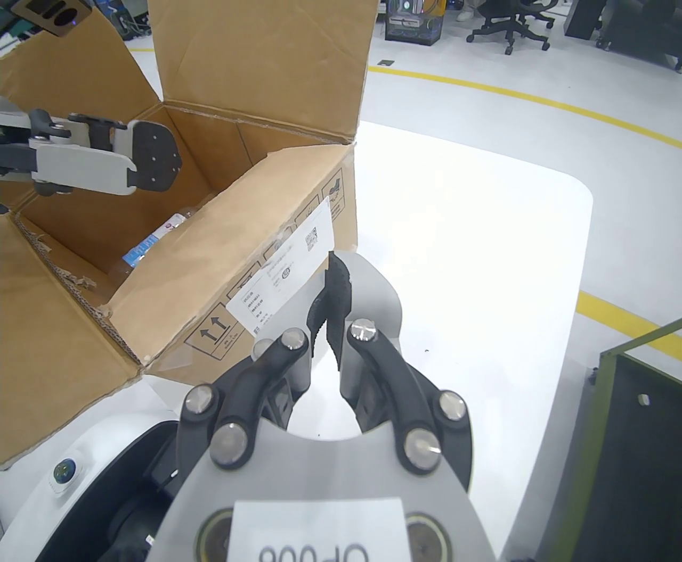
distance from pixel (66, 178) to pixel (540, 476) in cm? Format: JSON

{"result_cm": 108.4}

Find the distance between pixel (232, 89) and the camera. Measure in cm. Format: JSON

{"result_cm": 26.8}

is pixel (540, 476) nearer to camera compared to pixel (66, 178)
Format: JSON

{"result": false}

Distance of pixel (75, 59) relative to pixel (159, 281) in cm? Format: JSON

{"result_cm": 30.9}

